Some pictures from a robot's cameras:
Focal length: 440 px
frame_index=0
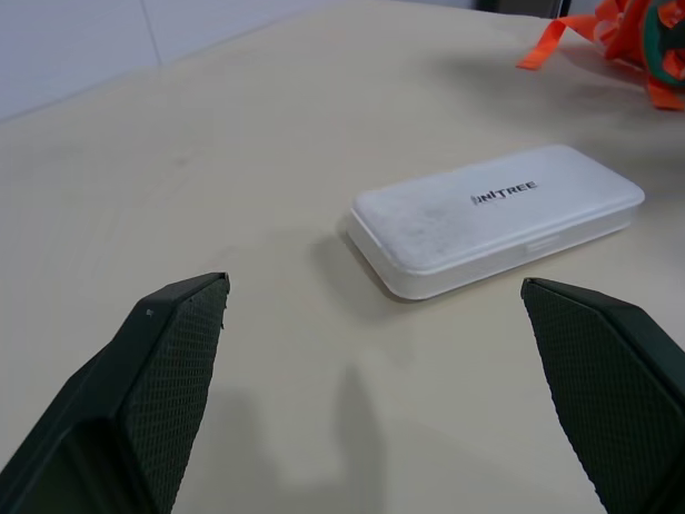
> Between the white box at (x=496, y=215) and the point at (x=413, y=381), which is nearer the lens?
Out of the point at (x=413, y=381) and the white box at (x=496, y=215), closest to the camera is the point at (x=413, y=381).
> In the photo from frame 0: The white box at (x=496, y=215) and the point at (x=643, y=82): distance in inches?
Measured point to point, the white box at (x=496, y=215) and the point at (x=643, y=82) are 14.1 in apart.
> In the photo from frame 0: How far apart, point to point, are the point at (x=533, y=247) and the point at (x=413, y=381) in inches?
Between the point at (x=533, y=247) and the point at (x=413, y=381), the distance is 3.8 in.
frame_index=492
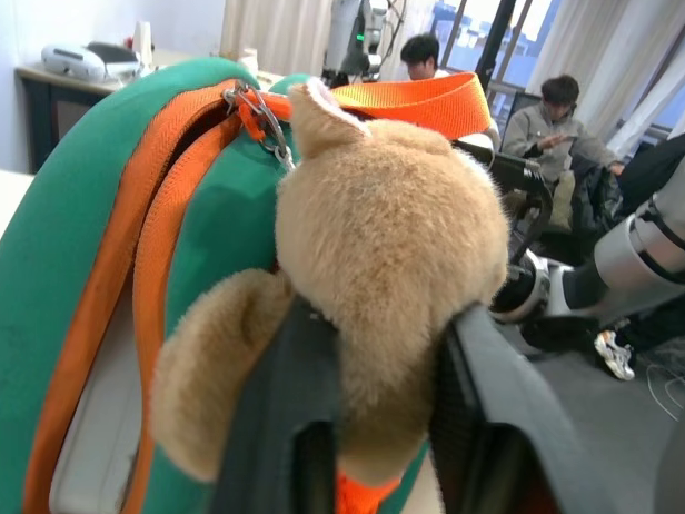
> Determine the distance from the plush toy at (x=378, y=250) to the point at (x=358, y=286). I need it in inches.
The point at (x=358, y=286) lies at a distance from the plush toy at (x=378, y=250) of about 0.3 in.
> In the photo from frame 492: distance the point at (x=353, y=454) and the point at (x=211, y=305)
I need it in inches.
The distance separating the point at (x=353, y=454) and the point at (x=211, y=305) is roughly 1.6 in.
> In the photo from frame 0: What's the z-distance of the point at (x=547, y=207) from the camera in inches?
The picture puts the point at (x=547, y=207) at a depth of 9.1 in.
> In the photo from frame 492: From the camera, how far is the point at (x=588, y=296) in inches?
The range from the camera to the point at (x=588, y=296) is 14.4 in.
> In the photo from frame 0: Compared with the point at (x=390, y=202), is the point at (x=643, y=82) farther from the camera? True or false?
true
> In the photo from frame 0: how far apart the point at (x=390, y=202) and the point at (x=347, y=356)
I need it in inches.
The point at (x=390, y=202) and the point at (x=347, y=356) are 3.3 in apart.
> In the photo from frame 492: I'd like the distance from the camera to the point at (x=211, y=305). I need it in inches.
From where the picture was taken, the point at (x=211, y=305) is about 3.5 in away.
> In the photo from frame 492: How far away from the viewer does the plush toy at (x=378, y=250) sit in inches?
The range from the camera to the plush toy at (x=378, y=250) is 2.9 in.
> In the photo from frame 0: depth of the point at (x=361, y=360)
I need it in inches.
The point at (x=361, y=360) sits 7.8 in from the camera.
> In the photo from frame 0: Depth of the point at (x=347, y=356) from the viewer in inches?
The depth of the point at (x=347, y=356) is 7.8 in.
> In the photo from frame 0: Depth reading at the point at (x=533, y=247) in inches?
The camera is separated from the point at (x=533, y=247) by 8.8 in.
